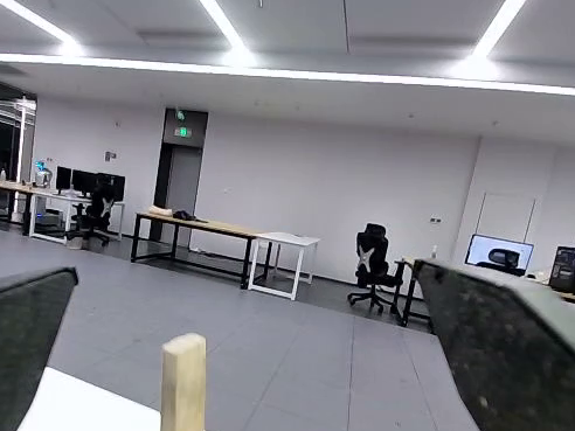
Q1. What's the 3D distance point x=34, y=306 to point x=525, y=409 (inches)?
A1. 3.8 inches

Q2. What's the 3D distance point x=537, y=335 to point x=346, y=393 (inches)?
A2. 74.8 inches

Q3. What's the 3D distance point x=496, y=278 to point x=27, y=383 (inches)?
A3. 3.9 inches

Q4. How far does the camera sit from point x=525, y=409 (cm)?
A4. 6.2 centimeters

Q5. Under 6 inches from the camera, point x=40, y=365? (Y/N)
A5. Y

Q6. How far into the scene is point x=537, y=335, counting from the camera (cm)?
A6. 6.1 centimeters

